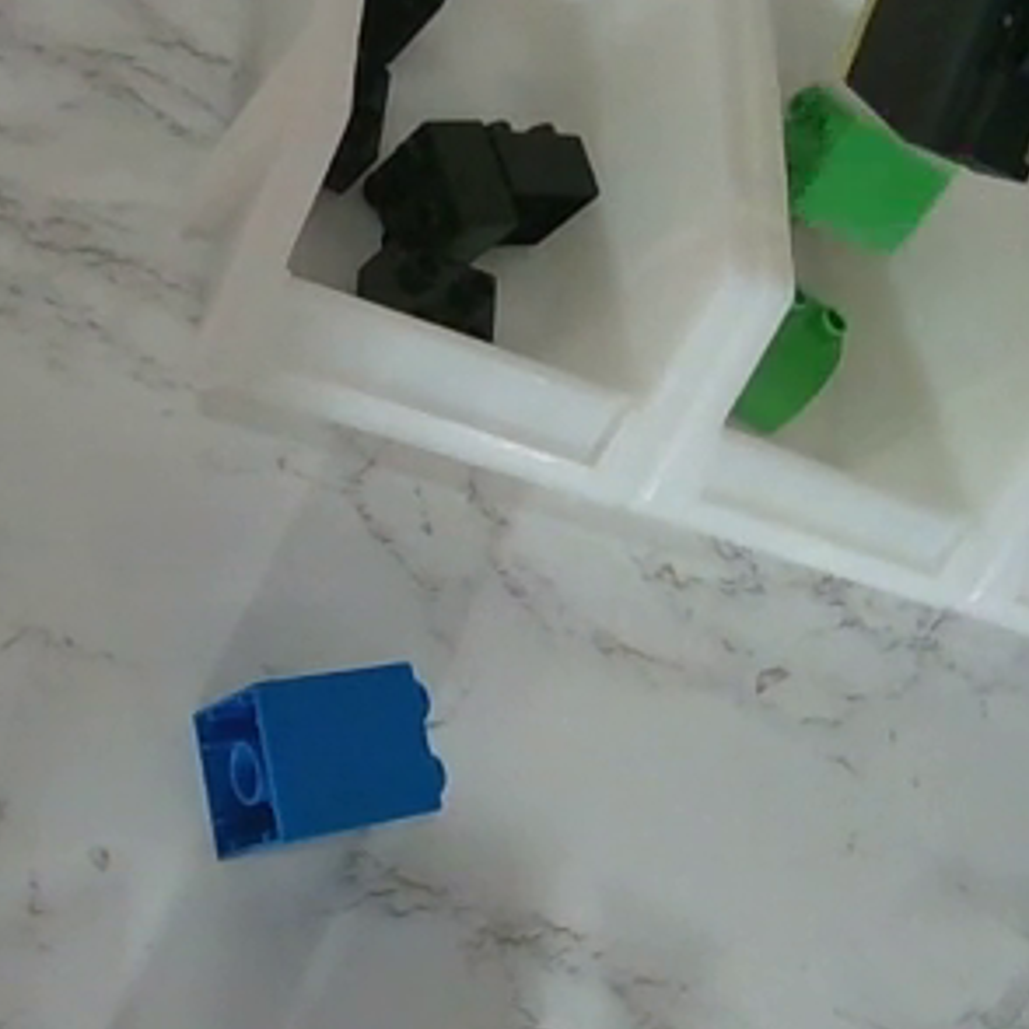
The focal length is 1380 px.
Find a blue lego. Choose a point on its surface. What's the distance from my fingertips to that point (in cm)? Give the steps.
Where the fingertips would meet: pixel (394, 817), depth: about 9.5 cm
Blue lego: pixel (302, 754), depth: about 27.3 cm
Ahead = object depth - fingertip depth = 27.3 - 9.5 = 17.8 cm
Right of the fingertips: about -1.6 cm
Down from the fingertips: about 4.3 cm
Total distance = sqrt(ahead^2 + right^2 + down^2) = sqrt(17.8^2 + (-1.6)^2 + 4.3^2) = 18.4 cm
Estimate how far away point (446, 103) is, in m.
0.407
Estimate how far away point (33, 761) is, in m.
0.278
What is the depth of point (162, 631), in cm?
30.3
